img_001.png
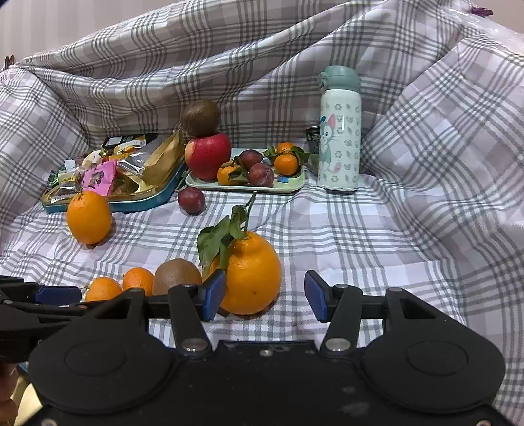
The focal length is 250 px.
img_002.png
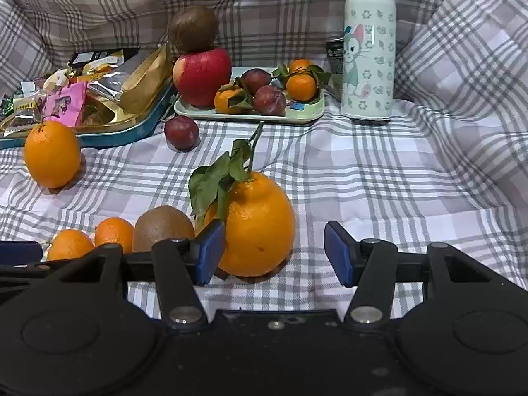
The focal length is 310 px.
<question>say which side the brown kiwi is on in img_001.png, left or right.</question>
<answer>left</answer>
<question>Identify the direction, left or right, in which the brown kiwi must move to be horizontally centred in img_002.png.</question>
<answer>right</answer>
